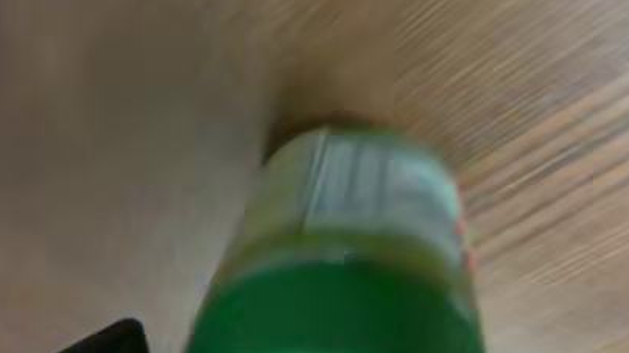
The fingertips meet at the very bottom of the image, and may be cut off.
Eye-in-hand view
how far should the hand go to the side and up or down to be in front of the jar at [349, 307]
Left by 0.7cm, then up by 0.9cm.
